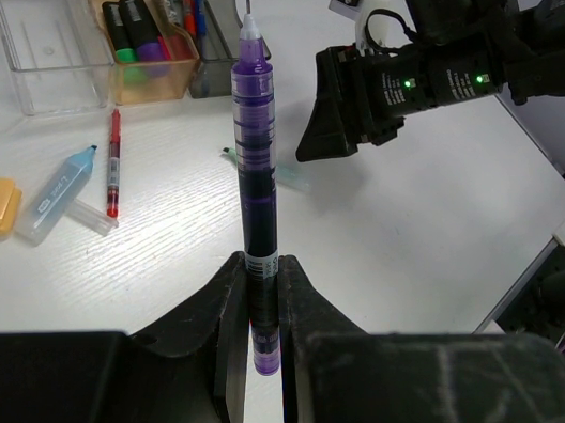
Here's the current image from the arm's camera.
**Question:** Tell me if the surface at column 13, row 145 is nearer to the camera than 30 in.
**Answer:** Yep.

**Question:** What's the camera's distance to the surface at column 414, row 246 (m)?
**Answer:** 0.49 m.

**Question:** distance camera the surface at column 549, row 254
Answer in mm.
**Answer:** 575 mm.

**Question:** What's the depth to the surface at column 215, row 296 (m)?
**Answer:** 0.10 m.

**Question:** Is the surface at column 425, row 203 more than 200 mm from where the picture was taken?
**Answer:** Yep.

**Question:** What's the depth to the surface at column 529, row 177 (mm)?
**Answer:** 640 mm.

